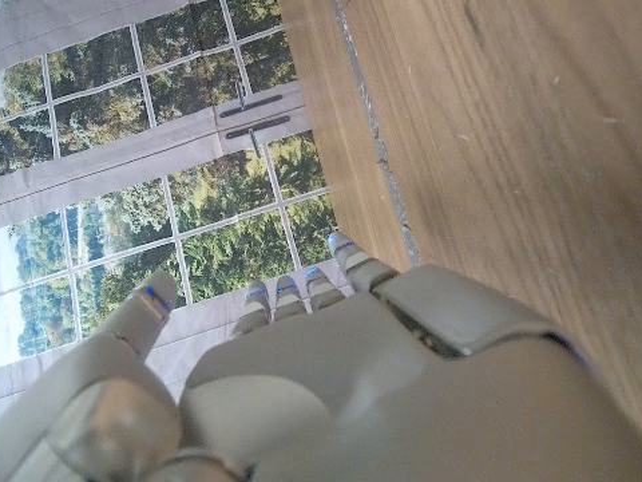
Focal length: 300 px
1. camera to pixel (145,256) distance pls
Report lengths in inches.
19.3 in
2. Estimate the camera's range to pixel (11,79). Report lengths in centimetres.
53.9 cm
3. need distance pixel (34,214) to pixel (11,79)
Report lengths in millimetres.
292 mm
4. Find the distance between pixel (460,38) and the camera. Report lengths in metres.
0.166 m
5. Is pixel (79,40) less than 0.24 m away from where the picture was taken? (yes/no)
no
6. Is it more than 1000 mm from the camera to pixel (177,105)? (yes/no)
no
